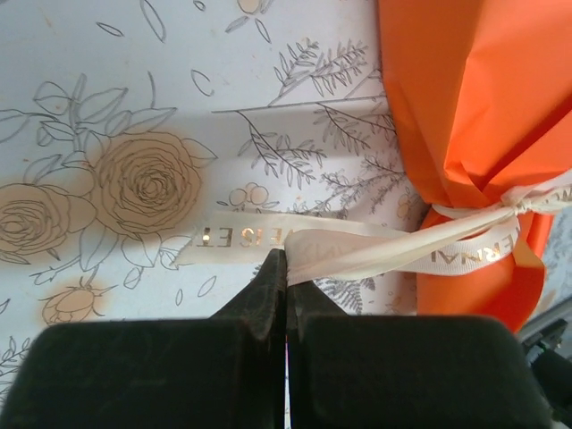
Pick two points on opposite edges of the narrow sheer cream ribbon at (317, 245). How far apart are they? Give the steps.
Physical size ≈ 16.2 cm
Opposite edges: (174, 262), (518, 222)
Size in pixels = √((518 − 174)² + (262 − 222)²) = 346 px
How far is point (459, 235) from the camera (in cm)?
15.4
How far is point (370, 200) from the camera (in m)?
0.201
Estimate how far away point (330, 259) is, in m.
0.124
